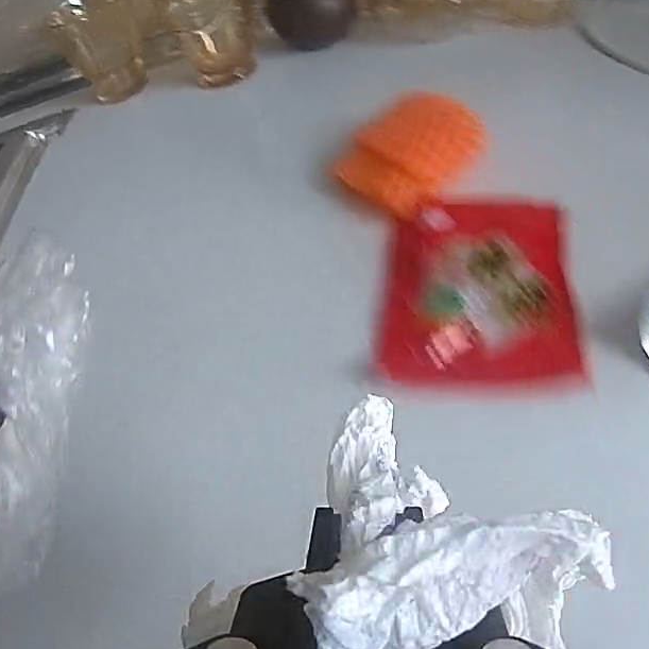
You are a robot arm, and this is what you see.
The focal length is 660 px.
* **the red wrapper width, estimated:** 3.4 inches
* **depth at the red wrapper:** 11.9 inches
